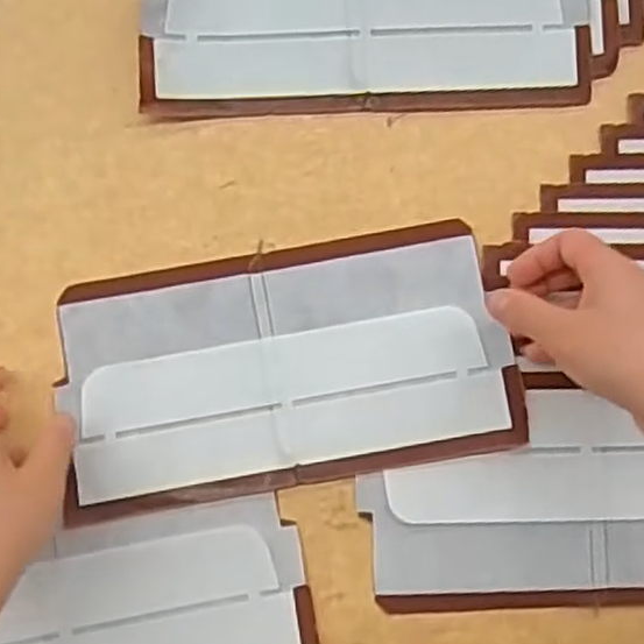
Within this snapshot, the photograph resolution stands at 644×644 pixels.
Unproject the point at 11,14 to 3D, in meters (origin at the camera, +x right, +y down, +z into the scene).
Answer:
(-0.171, -0.170, 0.465)

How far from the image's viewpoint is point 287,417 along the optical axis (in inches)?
18.09

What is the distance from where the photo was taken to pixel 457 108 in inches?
18.19

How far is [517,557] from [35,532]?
9.60 inches

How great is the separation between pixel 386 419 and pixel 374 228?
10.5 cm

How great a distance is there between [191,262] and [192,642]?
0.658 ft

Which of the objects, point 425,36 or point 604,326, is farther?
point 425,36

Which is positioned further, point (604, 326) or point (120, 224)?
point (120, 224)

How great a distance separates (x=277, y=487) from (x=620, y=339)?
0.199m

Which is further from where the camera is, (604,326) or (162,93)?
(162,93)

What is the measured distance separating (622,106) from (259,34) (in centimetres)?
20.7

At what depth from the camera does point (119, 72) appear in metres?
0.465

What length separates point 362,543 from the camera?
458 millimetres

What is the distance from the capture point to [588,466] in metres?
0.452

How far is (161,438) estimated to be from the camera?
1.506ft

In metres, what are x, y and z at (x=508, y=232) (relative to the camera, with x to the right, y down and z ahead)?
(0.104, -0.050, 0.460)

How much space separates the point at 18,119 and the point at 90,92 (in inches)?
1.63

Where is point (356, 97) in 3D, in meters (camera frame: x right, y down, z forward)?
(0.019, -0.125, 0.461)

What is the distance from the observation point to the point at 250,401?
0.458m

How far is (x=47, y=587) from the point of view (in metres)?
0.451

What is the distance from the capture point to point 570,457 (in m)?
0.454
